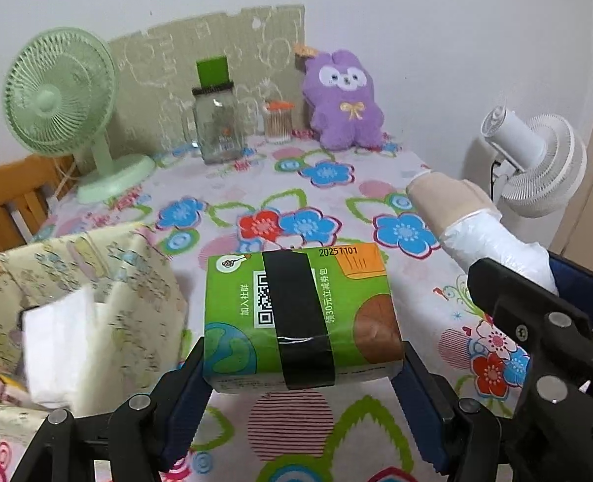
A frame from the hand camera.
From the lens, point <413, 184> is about 14.0 centimeters away.
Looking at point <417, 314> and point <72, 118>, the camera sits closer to point <417, 314>.
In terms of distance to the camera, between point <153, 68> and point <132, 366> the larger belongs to point <153, 68>.
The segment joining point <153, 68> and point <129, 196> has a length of 28.7 centimeters.
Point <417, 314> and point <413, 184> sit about 14.2 centimeters from each other.
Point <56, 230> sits 40.2 centimeters from the camera.
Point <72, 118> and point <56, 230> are 19.2 centimeters apart.
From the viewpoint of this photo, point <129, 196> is 45.8 centimeters away.
